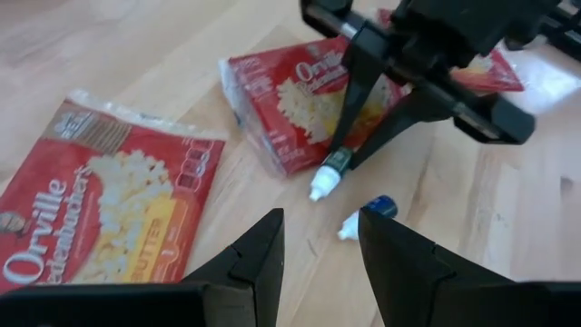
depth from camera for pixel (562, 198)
28.3 cm
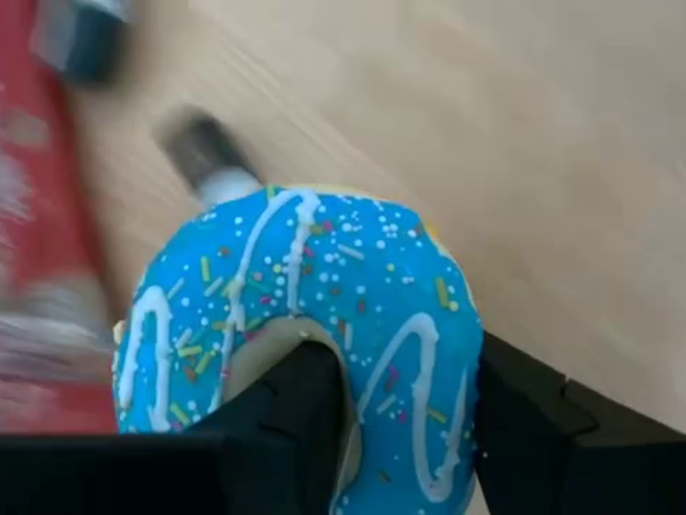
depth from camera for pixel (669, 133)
12.5 cm
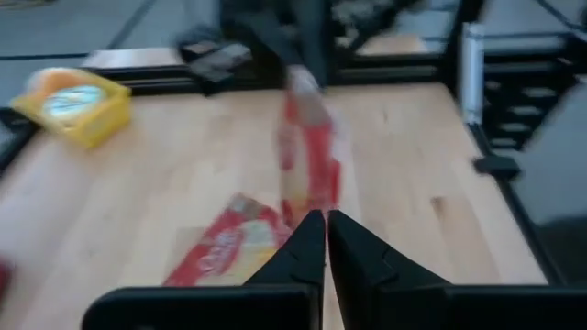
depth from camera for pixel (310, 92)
18.9 cm
